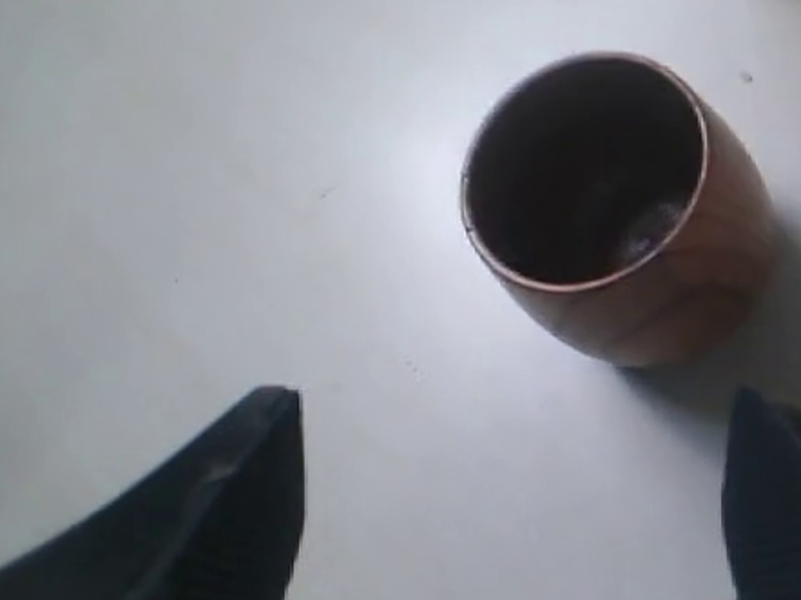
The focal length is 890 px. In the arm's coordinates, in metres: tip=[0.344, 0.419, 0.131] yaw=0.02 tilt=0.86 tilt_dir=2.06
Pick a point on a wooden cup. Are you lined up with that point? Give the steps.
Wooden cup: at (617, 205)
Where the gripper would land if lowered vertically: (766, 518)
Gap right in the picture ≈ -0.035 m
Gap up in the picture ≈ 0.093 m
Picture right, in the arm's axes = (cos(yaw), sin(yaw)) = (cos(0.02), sin(0.02)) = (1.000, 0.020)
Picture up, in the arm's axes = (-sin(yaw), cos(yaw)) = (-0.020, 1.000)
Move = gap right × picture right + gap up × picture up = -0.035 × (1.000, 0.020) + 0.093 × (-0.020, 1.000) = (-0.037, 0.092) m
Goal = tip + move = (0.344, 0.419) + (-0.037, 0.092) = (0.307, 0.511) m
Length of the move = √((-0.037)² + 0.092²) = 0.099 m
Lined up (within 0.02 m)? 0.099 ≥ 0.02, so no
